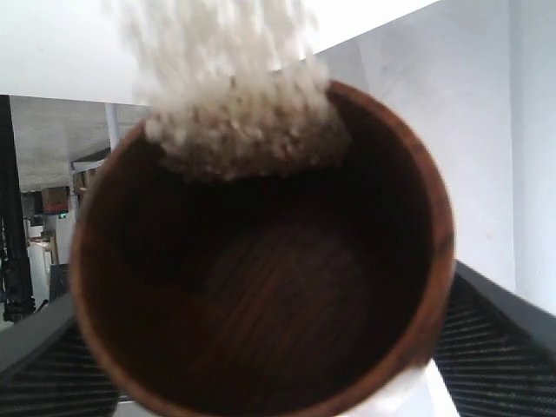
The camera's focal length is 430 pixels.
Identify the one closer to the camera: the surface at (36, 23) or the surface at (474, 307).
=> The surface at (474, 307).
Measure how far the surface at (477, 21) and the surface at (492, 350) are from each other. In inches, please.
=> Roughly 18.7 in.
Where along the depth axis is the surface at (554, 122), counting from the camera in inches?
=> Roughly 17.3 in.
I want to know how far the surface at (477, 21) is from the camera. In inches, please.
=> Roughly 18.5 in.
